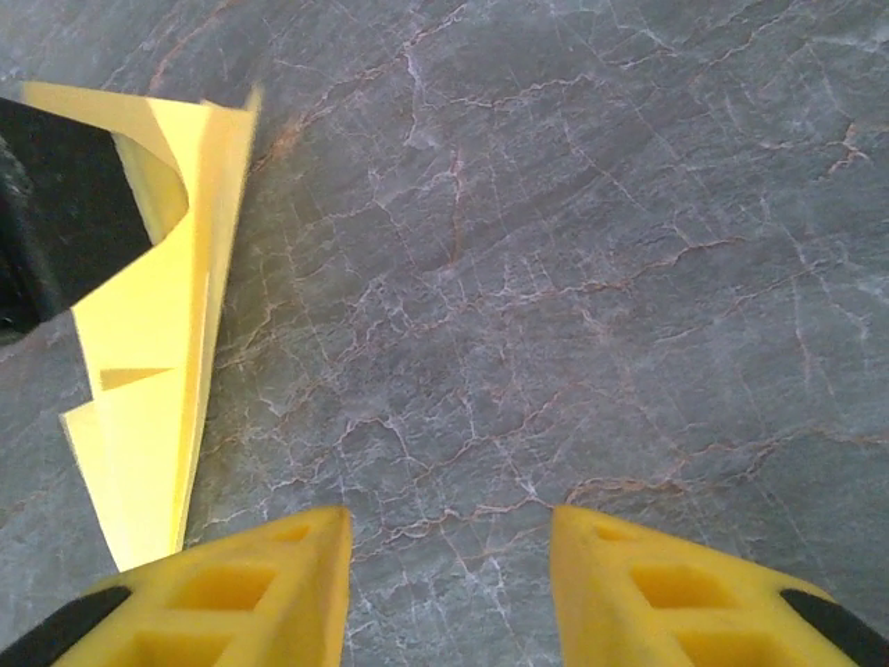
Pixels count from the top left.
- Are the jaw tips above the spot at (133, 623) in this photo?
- Yes
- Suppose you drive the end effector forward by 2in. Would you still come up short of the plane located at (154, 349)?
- Yes
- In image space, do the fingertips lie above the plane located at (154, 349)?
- No
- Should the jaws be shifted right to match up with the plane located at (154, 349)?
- No
